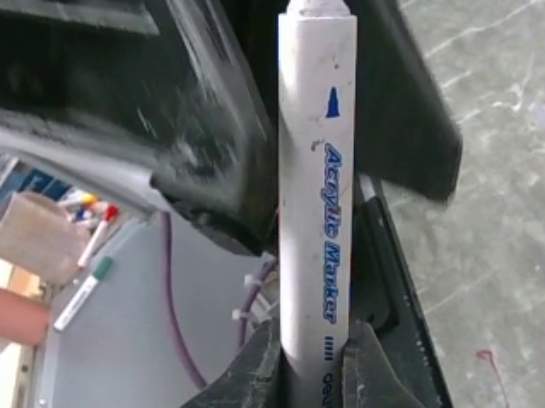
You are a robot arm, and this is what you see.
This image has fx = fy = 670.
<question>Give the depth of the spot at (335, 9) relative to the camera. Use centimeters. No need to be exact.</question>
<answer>approximately 11 centimetres</answer>
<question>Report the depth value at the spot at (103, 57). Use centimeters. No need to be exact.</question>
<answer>approximately 13 centimetres</answer>
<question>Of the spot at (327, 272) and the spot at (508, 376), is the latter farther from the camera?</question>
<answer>yes</answer>
